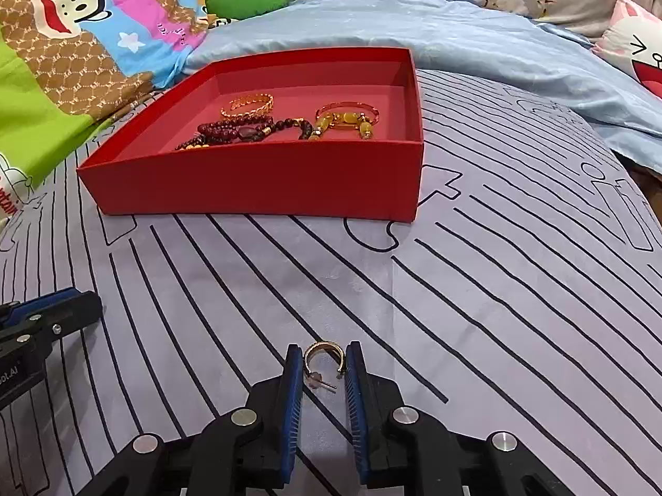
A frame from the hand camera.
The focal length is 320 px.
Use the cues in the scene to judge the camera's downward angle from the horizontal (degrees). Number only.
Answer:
47
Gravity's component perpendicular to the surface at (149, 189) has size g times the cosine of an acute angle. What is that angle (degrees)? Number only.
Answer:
87
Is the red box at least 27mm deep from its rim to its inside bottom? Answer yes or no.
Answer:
Yes
